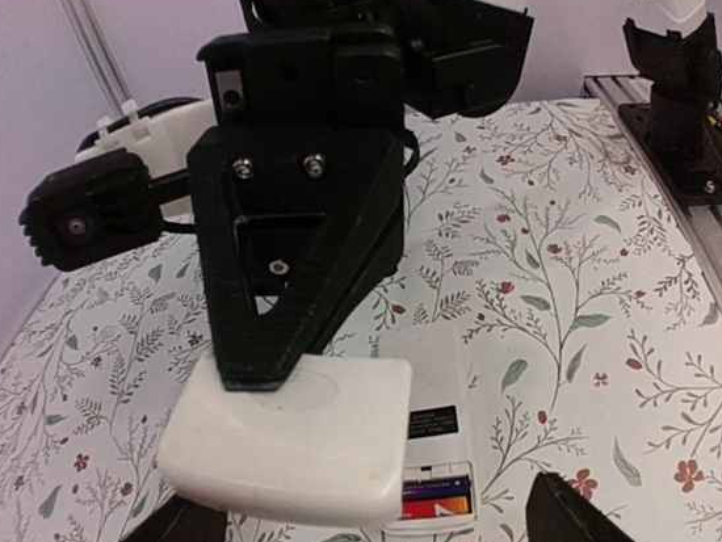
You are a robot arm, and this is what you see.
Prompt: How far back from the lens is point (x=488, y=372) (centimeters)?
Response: About 26.7 cm

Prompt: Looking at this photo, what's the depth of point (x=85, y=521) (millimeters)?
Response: About 246 mm

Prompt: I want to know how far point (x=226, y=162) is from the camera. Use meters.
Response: About 0.123 m

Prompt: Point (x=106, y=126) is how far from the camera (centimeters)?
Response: About 14.9 cm

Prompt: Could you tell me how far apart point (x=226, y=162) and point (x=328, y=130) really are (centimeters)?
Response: About 3.2 cm

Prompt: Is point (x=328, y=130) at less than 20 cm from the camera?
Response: Yes

